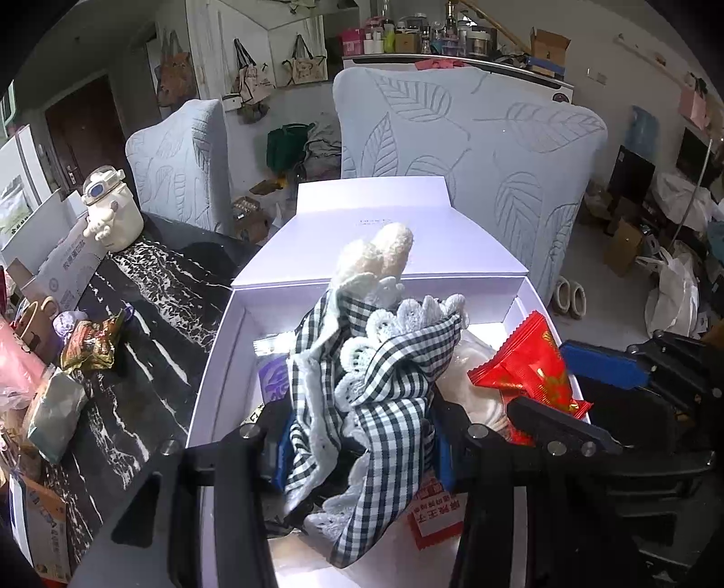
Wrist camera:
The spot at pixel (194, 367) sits 8.5 in from the camera.
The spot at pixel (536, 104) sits 11.0 in from the camera.
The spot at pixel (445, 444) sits 2.9 in from the camera.
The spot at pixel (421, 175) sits 15.8 in from the camera.
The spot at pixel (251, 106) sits 56.4 in from the camera.
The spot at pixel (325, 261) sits 8.3 in from the camera.
